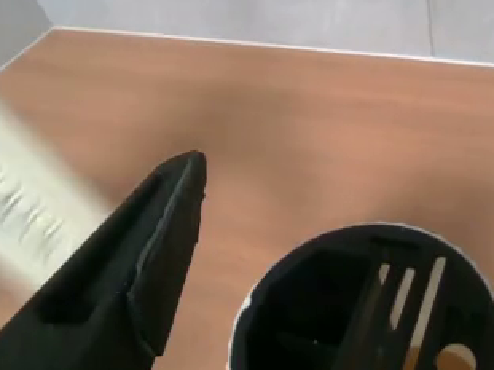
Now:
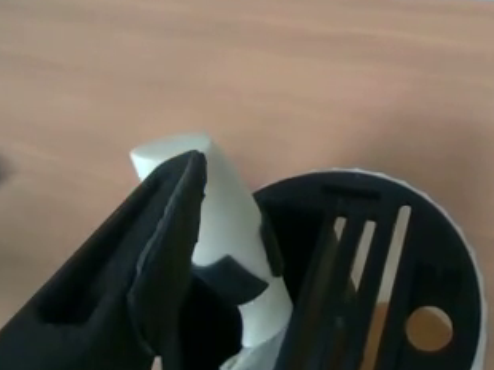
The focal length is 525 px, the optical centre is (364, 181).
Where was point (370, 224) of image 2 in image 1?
[410, 271]
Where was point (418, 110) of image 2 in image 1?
[439, 170]
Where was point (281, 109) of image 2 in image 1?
[313, 167]
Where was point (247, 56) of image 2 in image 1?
[282, 119]
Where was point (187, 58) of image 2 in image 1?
[227, 120]
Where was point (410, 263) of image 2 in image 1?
[437, 308]
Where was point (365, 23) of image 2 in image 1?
[390, 89]
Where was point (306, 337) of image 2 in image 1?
[351, 369]
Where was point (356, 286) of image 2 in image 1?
[394, 325]
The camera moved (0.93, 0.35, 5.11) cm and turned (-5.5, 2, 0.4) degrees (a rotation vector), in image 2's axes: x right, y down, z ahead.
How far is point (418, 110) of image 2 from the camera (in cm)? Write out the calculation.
In image 1: (439, 170)
Lens distortion: small
Without the rotation = (439, 170) rotated by (5.5, -2, -0.4) degrees = (421, 119)
Disparity in y = 119 - 110 = 9 px, too small to triangulate
Depth by eye ≈ 58.8 cm
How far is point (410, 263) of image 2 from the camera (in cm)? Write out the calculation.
In image 1: (437, 308)
Lens distortion: small
Without the rotation = (437, 308) rotated by (5.5, -2, -0.4) degrees = (418, 255)
Disparity in x = 418 - 410 = 8 px, too small to triangulate
Depth by eye ≈ 24.1 cm
